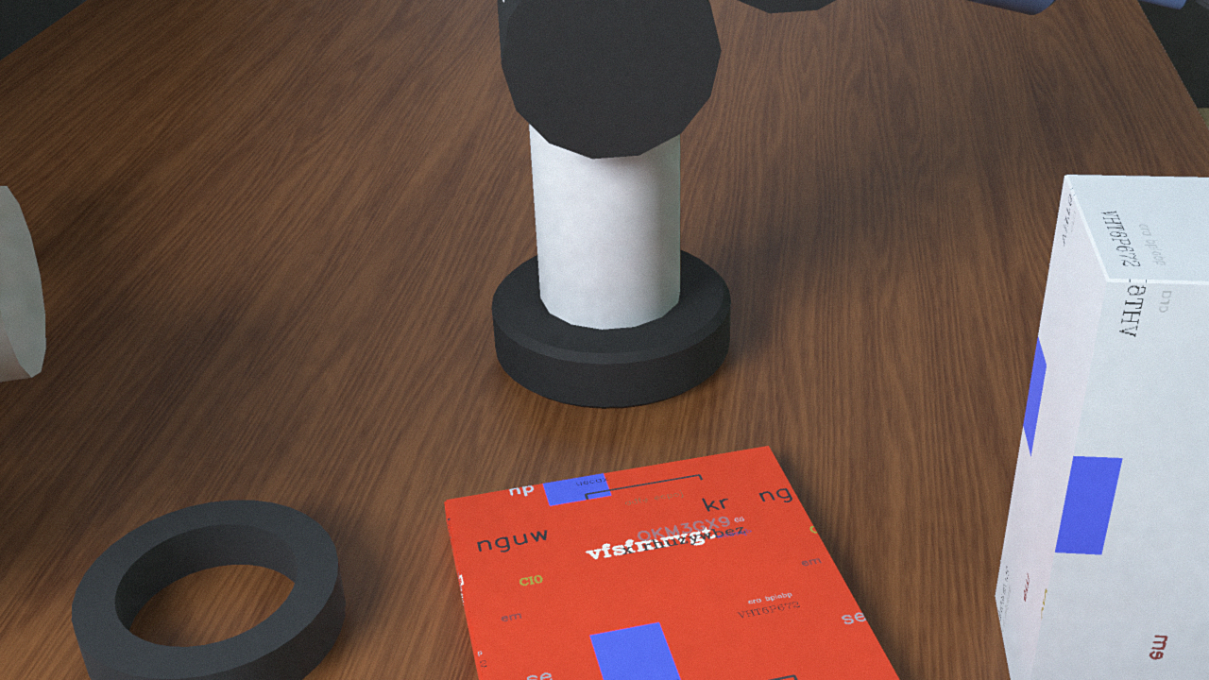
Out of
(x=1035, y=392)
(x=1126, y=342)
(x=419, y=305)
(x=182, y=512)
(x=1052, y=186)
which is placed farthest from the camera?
(x=1052, y=186)

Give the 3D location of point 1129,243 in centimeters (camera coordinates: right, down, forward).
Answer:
(16.9, -3.1, 43.7)

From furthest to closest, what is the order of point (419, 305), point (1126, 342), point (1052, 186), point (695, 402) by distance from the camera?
point (1052, 186) > point (419, 305) > point (695, 402) > point (1126, 342)

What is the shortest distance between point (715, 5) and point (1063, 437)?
866mm

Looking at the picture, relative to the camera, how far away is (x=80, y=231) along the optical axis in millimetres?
912

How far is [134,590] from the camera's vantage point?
1.948ft

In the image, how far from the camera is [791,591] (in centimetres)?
57.8

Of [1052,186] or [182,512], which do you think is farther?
[1052,186]

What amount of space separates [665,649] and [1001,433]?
0.779ft

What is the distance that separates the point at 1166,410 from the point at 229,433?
0.466 meters

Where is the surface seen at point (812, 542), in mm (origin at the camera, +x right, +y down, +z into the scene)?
(93, 90, 604)

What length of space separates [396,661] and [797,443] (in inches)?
9.26

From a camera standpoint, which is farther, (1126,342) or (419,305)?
(419,305)

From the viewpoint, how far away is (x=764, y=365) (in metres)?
0.749

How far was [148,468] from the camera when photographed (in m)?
0.687

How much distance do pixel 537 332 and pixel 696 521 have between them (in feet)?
0.504

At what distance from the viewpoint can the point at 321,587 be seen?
0.573 metres

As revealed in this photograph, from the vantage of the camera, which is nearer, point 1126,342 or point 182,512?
point 1126,342

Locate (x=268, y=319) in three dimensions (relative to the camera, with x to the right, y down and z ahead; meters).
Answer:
(-0.200, -0.012, 0.807)

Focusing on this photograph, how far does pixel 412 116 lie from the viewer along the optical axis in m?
1.061

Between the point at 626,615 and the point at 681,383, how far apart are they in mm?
179

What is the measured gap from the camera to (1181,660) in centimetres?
49.7

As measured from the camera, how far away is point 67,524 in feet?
2.137
